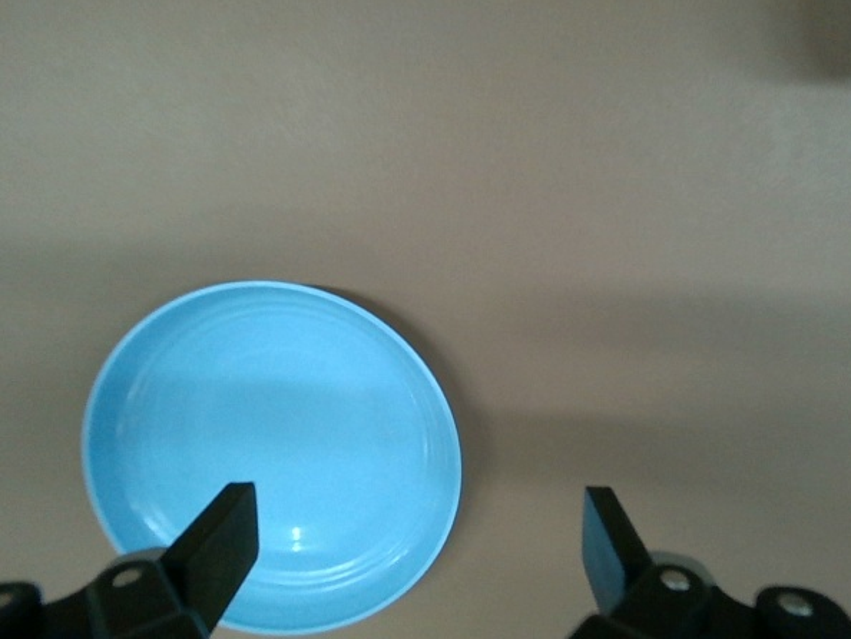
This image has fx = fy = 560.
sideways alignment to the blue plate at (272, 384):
3.5in left
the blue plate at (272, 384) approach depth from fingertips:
5.4in
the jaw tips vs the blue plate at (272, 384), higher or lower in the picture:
lower
